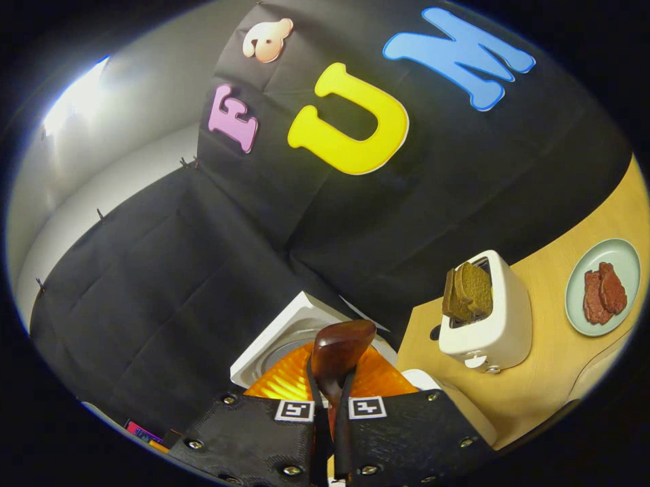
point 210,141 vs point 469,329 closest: Point 469,329
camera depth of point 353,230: 65.1 cm
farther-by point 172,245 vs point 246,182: 15.0 cm
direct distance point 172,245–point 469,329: 114.5 cm
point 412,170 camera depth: 48.4 cm
